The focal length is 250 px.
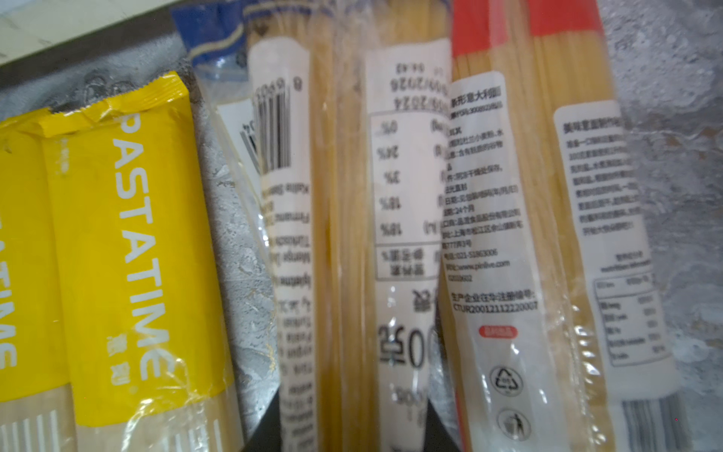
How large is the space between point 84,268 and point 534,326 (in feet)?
0.701

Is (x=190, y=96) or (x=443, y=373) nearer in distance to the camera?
(x=443, y=373)

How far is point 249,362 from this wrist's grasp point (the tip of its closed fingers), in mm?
76

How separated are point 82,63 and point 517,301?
0.288m

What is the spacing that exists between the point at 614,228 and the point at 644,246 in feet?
0.043

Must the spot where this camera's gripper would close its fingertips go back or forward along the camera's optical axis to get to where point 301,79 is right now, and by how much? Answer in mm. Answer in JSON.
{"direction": "back", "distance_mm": 29}

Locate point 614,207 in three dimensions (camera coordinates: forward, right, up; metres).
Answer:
(0.095, 0.101, 0.006)

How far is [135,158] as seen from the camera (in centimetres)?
13.3

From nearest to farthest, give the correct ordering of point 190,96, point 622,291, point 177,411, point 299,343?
point 299,343 → point 622,291 → point 177,411 → point 190,96

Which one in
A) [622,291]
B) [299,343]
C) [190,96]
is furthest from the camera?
[190,96]

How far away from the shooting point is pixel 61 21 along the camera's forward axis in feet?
0.544

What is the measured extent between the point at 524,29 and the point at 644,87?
7.5 cm

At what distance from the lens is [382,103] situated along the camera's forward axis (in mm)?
67

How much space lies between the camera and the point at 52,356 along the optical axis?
0.139 meters

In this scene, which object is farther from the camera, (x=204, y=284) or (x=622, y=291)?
(x=204, y=284)

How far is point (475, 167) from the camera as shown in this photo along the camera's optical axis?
4.14 inches

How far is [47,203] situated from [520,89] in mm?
250

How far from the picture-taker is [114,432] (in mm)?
125

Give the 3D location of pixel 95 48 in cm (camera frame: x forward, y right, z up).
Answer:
(17.0, -17.0, 11.0)

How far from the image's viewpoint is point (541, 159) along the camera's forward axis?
99 millimetres

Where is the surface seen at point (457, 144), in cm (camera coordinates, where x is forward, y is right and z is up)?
(10.8, 4.7, 3.1)

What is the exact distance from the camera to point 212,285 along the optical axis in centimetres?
13.9

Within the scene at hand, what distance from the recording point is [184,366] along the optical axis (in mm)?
126

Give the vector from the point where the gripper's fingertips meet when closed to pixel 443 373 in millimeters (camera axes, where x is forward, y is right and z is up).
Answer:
(32, 48, -20)

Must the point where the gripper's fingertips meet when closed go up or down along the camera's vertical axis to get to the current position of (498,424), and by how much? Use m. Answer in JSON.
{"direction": "down", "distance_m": 0.025}

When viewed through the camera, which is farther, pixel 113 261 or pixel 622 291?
pixel 113 261

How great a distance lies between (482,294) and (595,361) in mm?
43
